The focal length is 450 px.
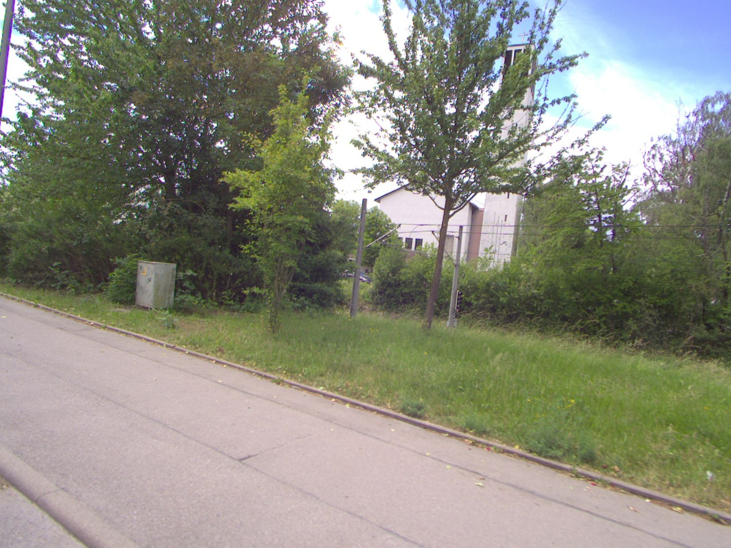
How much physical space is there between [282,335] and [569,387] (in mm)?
4843

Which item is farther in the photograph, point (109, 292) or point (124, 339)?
point (109, 292)

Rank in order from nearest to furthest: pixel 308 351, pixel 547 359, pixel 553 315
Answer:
pixel 308 351, pixel 547 359, pixel 553 315

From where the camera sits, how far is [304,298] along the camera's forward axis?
13547 mm

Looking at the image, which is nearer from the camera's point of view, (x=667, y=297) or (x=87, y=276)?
(x=87, y=276)

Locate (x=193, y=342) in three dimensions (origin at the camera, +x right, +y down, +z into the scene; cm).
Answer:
(-270, 104, 723)

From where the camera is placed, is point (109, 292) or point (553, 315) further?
point (553, 315)

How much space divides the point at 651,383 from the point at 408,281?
30.2 meters

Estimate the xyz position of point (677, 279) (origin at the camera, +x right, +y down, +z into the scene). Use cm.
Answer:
(1748, 29, 2439)

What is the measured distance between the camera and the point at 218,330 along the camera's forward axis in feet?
27.9

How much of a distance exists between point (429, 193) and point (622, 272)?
68.8 ft

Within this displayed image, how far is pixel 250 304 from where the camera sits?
40.3 feet

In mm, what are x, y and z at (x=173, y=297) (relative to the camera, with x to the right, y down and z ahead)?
(-4507, 551, 10870)

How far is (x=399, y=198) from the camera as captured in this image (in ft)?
228

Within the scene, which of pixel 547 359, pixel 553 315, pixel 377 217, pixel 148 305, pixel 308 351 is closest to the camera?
pixel 308 351

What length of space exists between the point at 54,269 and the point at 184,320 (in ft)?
16.8

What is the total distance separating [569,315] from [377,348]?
23347mm

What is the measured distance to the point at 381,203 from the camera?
70636 millimetres

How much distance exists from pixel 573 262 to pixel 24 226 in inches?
1016

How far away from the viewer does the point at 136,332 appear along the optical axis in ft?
26.0

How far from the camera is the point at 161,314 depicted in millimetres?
9106

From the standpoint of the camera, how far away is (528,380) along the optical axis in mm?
5991

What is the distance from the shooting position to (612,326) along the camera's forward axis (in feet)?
84.8
